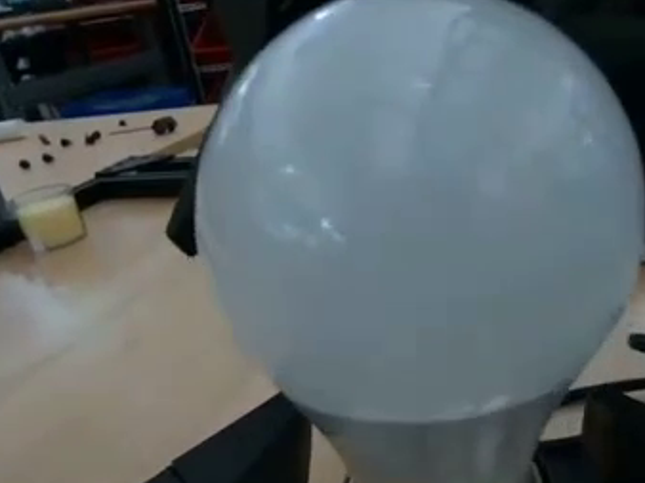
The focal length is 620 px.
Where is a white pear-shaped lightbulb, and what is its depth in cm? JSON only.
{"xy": [420, 207], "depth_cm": 6.2}
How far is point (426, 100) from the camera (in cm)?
6.3
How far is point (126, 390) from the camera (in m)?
0.319
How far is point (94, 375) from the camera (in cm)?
33.7
